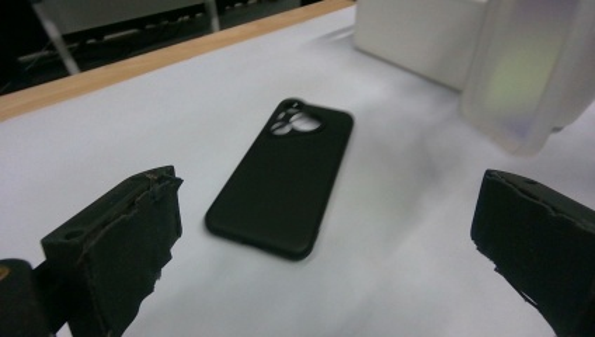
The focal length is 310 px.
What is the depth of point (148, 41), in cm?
186.2
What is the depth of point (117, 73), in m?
0.400
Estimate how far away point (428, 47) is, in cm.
33.9
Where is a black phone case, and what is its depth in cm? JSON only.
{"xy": [265, 214], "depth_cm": 21.0}
